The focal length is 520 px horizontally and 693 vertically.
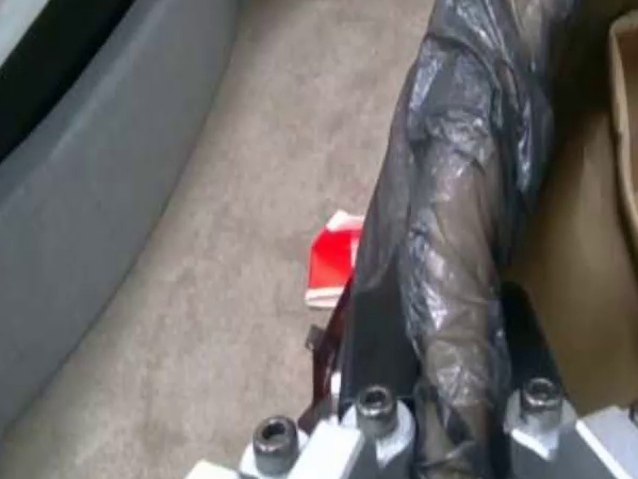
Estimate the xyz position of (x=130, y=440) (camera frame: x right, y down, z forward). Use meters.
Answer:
(-0.220, 0.179, 0.639)

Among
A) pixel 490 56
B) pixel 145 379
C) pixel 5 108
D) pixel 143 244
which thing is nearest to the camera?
pixel 490 56

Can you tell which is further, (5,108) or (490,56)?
(5,108)

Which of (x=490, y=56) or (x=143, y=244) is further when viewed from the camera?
(x=143, y=244)

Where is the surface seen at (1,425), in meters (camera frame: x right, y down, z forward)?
(-0.370, 0.165, 0.653)

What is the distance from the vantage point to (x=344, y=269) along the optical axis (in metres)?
0.649

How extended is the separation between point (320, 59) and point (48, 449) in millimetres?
625

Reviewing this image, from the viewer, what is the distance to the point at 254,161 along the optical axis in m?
0.849

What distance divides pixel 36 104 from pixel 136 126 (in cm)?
12.9

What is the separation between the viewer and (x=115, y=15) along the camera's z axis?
2.359ft

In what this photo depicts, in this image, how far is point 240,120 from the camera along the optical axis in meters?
0.913

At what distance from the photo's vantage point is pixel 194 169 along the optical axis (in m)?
0.869

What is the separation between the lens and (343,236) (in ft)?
2.186

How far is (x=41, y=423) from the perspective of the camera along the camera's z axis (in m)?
0.679

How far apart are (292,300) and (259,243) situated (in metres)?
0.100

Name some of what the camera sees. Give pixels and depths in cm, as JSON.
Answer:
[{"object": "red-and-white packet", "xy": [333, 258], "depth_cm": 66.5}]

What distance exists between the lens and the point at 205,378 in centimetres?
65.9

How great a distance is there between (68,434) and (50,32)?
0.352 metres
